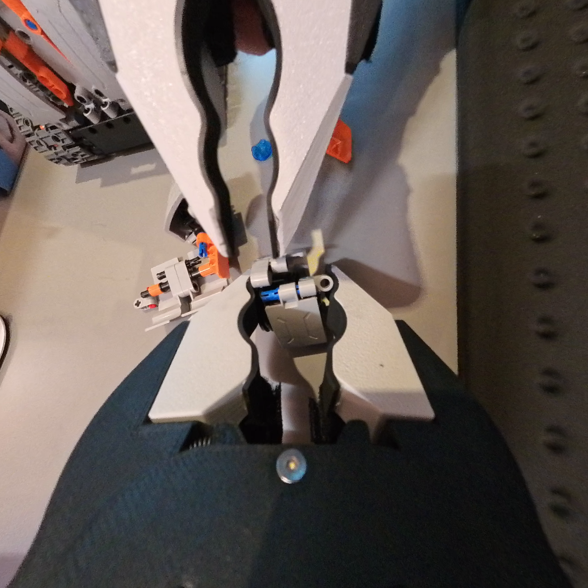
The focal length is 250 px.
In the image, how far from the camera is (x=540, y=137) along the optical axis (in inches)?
4.78

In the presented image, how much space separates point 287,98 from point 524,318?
12.8 cm

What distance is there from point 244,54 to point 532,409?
0.310 metres

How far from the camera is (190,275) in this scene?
0.538ft

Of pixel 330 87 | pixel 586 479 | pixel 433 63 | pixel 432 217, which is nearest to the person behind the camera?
pixel 330 87

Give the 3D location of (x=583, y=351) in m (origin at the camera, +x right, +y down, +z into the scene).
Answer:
(0.117, 0.024, 0.100)

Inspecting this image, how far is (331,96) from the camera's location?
73mm

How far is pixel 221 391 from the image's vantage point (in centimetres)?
6.7

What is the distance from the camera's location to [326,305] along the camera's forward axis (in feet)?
0.394

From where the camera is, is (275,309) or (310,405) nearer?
(275,309)

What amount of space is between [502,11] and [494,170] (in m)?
0.100

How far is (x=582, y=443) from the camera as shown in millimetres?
94

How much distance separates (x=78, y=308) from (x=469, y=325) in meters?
0.270

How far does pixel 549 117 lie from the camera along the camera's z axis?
12.2 cm

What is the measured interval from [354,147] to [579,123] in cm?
10.9

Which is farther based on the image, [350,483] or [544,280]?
[544,280]

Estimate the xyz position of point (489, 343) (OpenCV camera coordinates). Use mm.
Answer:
(90, 23, 114)

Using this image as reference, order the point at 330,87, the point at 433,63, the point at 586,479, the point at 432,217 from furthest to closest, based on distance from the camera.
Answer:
1. the point at 433,63
2. the point at 432,217
3. the point at 586,479
4. the point at 330,87

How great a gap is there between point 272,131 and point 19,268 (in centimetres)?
28.7

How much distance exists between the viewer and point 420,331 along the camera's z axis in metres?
0.135

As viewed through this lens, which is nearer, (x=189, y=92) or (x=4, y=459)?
(x=189, y=92)

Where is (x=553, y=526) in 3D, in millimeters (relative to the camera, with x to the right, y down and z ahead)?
(97, 87, 92)

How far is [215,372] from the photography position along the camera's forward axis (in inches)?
2.86
